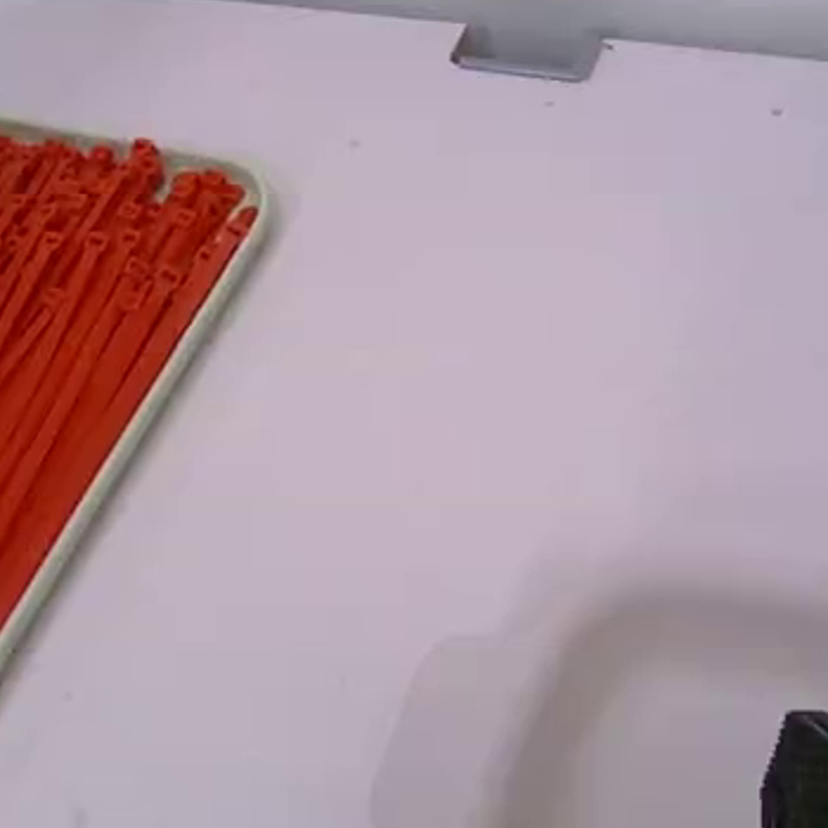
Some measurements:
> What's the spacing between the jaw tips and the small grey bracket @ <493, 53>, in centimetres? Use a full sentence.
The gap between the jaw tips and the small grey bracket @ <493, 53> is about 39.8 centimetres.
